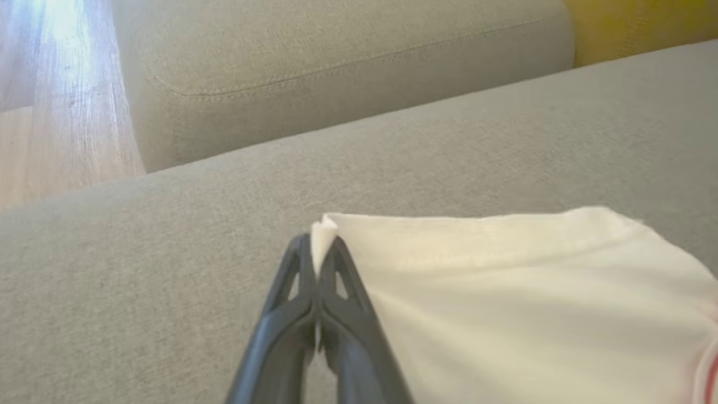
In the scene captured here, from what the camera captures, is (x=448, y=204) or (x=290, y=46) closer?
(x=448, y=204)

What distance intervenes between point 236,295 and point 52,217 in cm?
14.5

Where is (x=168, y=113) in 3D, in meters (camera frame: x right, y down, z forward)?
(-0.190, -0.088, 0.391)

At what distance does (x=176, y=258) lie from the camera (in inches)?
8.34

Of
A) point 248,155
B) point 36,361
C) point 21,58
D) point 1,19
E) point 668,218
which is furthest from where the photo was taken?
point 1,19

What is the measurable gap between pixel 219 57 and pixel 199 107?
0.189 feet

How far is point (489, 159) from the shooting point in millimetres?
275

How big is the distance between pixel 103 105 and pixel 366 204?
2.997ft

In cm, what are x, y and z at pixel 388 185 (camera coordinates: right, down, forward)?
(1.8, -1.0, 25.5)

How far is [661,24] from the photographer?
55.1 centimetres

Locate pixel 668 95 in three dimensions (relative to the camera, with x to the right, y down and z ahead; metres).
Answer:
(0.239, -0.083, 0.338)

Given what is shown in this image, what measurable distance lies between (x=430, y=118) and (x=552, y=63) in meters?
0.33

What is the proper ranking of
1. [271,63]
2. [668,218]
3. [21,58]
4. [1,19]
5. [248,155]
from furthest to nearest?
1. [1,19]
2. [21,58]
3. [271,63]
4. [248,155]
5. [668,218]

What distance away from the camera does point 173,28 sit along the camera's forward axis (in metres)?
0.43

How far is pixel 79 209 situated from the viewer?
24.1 cm

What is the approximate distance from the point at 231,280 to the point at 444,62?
36.9cm

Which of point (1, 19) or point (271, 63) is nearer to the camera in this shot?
point (271, 63)

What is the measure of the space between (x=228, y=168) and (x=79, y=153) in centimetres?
70.8

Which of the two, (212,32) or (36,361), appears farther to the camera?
(212,32)

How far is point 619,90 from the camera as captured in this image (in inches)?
13.55

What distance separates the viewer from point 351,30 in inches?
17.40

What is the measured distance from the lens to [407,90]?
460mm

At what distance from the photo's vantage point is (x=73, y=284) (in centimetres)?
20.0
